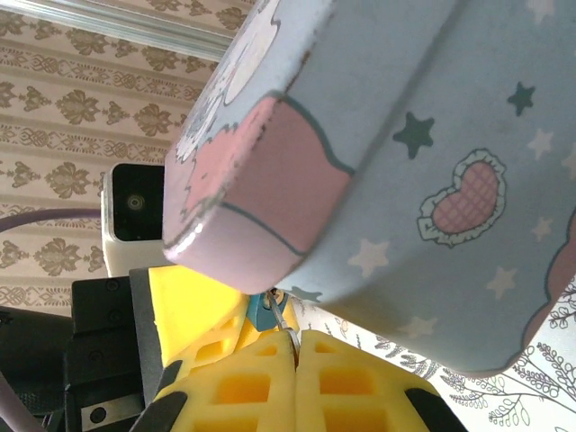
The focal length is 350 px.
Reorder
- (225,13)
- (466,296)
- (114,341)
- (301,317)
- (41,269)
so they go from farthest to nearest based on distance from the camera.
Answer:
(225,13) → (41,269) → (301,317) → (114,341) → (466,296)

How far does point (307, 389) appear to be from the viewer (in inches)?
2.50

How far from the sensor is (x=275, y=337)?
0.085 m

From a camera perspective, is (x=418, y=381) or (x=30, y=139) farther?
(x=30, y=139)

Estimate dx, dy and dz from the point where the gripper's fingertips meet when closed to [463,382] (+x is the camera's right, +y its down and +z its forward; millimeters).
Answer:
(68, 31, 46)

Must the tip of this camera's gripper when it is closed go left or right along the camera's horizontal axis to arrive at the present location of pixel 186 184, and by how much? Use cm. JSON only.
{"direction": "left", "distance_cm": 2.0}

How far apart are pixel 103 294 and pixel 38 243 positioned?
58.9 cm

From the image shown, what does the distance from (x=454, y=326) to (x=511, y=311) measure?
0.013 m

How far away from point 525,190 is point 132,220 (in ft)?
0.563

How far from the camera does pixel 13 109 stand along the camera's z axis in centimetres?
62.6

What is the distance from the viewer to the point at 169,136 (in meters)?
0.718

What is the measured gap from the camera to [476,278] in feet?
0.210

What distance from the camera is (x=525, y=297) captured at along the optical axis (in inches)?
2.71

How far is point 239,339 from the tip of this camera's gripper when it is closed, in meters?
0.037

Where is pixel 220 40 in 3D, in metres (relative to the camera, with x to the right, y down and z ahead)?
(-0.150, -0.373, 0.740)

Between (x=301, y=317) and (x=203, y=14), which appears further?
(x=203, y=14)

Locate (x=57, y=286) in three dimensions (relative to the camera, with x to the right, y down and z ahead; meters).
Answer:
(-0.419, 0.127, 0.624)

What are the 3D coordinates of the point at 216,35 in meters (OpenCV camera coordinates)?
(-0.156, -0.379, 0.735)

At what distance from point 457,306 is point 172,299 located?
9.0 cm

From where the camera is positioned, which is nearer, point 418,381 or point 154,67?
point 418,381

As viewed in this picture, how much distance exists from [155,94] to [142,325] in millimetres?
685

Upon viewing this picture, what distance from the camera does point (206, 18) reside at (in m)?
0.691

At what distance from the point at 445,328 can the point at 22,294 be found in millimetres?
740

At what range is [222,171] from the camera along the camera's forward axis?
1.84 inches

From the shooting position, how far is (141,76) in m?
0.709

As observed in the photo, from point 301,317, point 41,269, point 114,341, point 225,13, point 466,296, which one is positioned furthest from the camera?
point 225,13

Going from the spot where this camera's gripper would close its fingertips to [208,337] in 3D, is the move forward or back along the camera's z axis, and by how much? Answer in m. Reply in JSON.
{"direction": "forward", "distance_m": 0.021}
